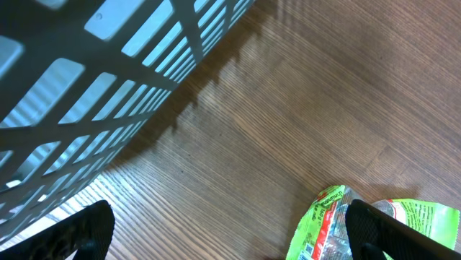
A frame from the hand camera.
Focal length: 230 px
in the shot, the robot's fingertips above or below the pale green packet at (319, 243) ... Above.
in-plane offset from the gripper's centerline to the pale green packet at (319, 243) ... 9.8 cm to the right, then 15.1 cm down.
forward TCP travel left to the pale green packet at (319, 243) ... 10.5 cm.
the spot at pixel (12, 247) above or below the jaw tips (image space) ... Below.
